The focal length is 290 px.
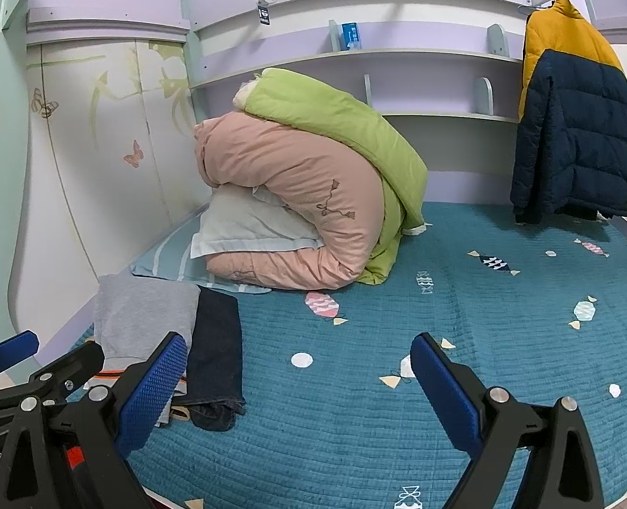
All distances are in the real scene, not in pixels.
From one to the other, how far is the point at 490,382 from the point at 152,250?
1.007 m

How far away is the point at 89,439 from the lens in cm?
4.3

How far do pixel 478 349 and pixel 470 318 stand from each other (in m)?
0.092

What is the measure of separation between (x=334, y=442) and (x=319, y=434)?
1.19 inches

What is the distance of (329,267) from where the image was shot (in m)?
0.665

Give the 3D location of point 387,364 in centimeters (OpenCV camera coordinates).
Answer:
(14.5, 21.2, 50.9)

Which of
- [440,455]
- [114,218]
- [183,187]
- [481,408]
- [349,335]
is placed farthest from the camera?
[183,187]

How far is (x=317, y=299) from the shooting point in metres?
0.704

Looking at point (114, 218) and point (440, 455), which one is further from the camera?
point (114, 218)

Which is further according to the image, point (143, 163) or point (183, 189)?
point (183, 189)

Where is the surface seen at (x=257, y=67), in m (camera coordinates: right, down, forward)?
(-0.210, -0.743, 0.942)

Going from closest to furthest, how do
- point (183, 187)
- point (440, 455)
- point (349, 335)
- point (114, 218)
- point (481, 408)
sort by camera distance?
point (481, 408) → point (440, 455) → point (349, 335) → point (114, 218) → point (183, 187)

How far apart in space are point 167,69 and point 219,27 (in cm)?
32.4

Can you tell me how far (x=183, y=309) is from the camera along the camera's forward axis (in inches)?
20.21

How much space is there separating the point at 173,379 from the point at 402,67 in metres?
1.155

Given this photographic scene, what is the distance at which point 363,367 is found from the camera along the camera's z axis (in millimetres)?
512

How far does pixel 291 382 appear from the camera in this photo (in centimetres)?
49.5

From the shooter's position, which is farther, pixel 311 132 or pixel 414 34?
pixel 414 34

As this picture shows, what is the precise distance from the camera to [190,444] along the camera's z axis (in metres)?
0.374

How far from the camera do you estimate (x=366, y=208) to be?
0.648 meters

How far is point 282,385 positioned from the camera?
0.491 meters

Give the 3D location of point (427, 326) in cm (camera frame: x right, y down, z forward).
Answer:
(25.1, 15.6, 57.8)

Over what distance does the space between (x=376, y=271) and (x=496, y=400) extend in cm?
67.7
